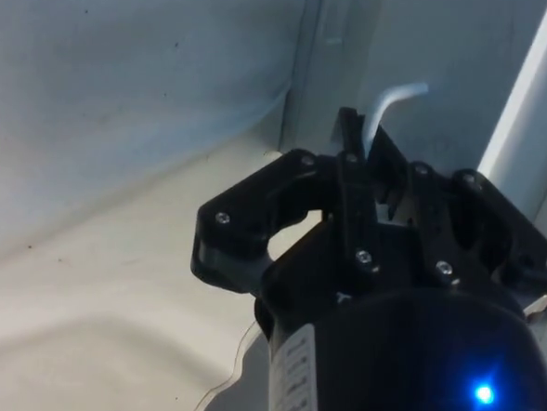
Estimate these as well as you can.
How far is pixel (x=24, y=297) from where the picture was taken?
51.7 cm
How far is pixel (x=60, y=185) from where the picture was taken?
48.2 cm
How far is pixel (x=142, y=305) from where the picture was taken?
62.0 cm
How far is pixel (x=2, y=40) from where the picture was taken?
39.8 cm
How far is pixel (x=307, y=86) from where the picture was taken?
57.4 cm
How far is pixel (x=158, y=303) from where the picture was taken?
63.5 cm
